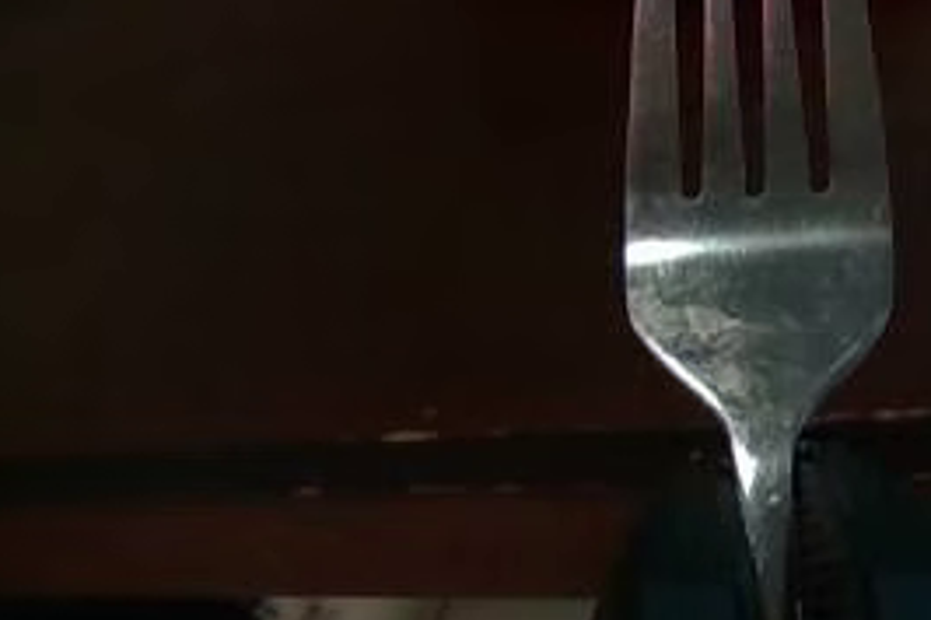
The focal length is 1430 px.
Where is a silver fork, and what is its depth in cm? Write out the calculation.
Location: (757, 288)
Endpoints: (628, 294), (890, 294)
Apparent size = 890 - 628 = 262 px
Physical size ~ 2.2 cm
Depth = focal length * physical size / apparent size = 1430 * 2.2 / 262 = 12.0 cm
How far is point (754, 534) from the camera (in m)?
0.10
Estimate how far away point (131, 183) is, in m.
0.45
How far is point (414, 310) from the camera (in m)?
0.33
